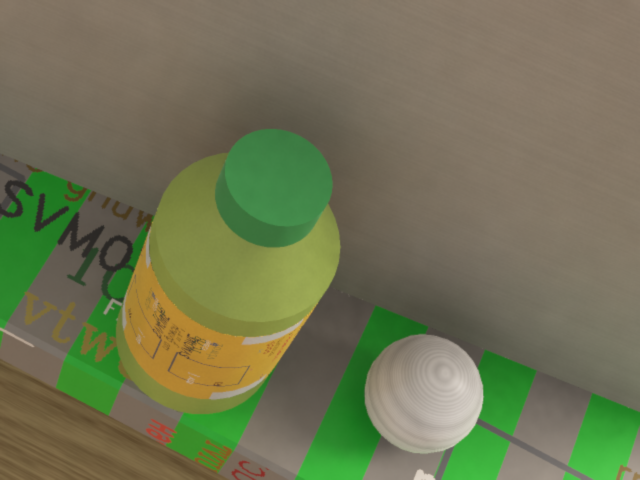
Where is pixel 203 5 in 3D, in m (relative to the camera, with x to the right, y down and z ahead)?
(-0.032, -0.065, 0.371)

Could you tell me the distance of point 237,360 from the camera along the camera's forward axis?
405 millimetres

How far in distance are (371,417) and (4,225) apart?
0.463ft

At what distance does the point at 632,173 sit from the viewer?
379 mm

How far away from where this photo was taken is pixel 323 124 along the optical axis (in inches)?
15.79

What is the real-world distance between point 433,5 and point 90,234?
173 mm

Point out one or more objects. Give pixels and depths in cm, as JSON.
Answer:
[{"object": "ball", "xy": [423, 394], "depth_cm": 43.1}]

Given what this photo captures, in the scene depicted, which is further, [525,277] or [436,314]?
[436,314]

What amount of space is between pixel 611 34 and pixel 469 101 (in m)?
0.05

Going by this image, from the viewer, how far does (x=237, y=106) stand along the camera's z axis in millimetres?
406

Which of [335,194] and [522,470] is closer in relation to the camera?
[335,194]

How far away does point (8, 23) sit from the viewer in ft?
1.32

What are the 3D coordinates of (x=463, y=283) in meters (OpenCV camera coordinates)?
(0.049, 0.015, 0.455)

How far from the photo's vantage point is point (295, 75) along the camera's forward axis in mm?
385

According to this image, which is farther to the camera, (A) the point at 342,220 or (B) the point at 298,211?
(A) the point at 342,220

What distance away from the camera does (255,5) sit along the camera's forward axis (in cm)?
36.4

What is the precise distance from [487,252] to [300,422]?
0.09 meters

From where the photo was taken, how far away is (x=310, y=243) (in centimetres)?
37.6
